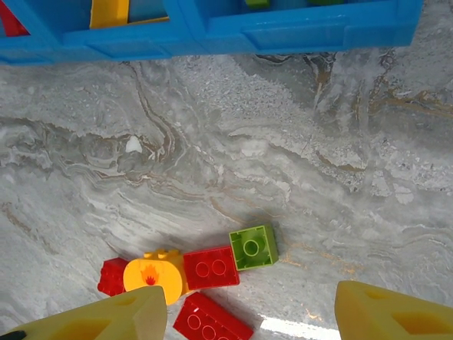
Prompt: Range to the long red brick located at (213, 329)?
Response: About 25.0 cm

Prompt: How much more forward travel do the fingers need to be level with the green brick located at (253, 245)?
Response: About 13.3 cm

Prompt: Horizontal alignment with the round orange brick located at (155, 277) requires moving which way, left or right?
Response: Left

Prompt: From the tips of the fingers, how far is it to the small red brick located at (112, 277)?
Response: About 24.7 cm

